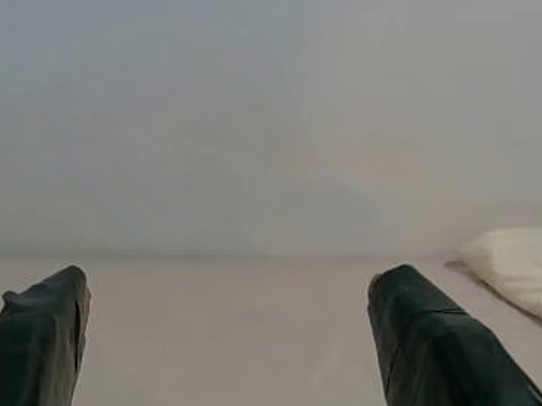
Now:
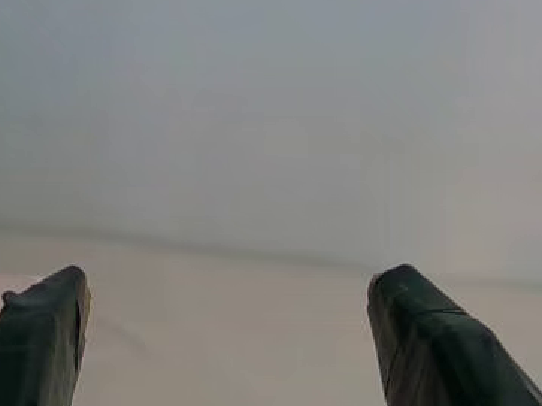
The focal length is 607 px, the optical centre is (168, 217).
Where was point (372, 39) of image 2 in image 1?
[235, 36]
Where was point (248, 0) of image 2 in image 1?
[112, 0]
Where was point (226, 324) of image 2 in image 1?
[119, 330]
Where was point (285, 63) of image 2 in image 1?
[154, 62]
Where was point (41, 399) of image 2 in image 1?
on the gripper
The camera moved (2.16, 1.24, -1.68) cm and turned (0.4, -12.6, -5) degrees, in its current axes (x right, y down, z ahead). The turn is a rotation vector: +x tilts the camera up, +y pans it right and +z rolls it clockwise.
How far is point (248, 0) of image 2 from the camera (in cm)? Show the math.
Same point in image 1: (112, 0)
Lens distortion: small
Without the rotation = (112, 0) rotated by (-0.4, 12.6, 5) degrees = (265, 5)
Shift in x = 265 − 248 = 17 px
Pixels from centre = 265 − 168 = 97 px
Depth = (focal length × move right − pixels from centre × move ahead) ÷ shift = (607 × 2.16 − 97 × (-1.68)) ÷ 17 = (1311.12 − (-162.96)) ÷ 17 = 1474.08 ÷ 17 = 86.7 cm
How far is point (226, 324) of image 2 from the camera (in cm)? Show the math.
Same point in image 1: (119, 330)
Lens distortion: small
Without the rotation = (119, 330) rotated by (-0.4, 12.6, 5) degrees = (243, 336)
Shift in x = 243 − 226 = 17 px
Pixels from centre = 243 − 168 = 75 px
Depth = (focal length × move right − pixels from centre × move ahead) ÷ shift = (607 × 2.16 − 75 × (-1.68)) ÷ 17 = (1311.12 − (-126)) ÷ 17 = 1437.12 ÷ 17 = 84.5 cm
